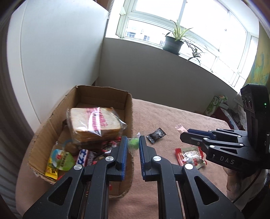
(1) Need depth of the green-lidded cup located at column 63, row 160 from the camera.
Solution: 140 millimeters
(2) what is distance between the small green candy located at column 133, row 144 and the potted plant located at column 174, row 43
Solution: 743 millimeters
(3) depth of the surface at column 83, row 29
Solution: 285 millimeters
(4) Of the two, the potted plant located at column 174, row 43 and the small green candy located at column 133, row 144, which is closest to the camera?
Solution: The small green candy
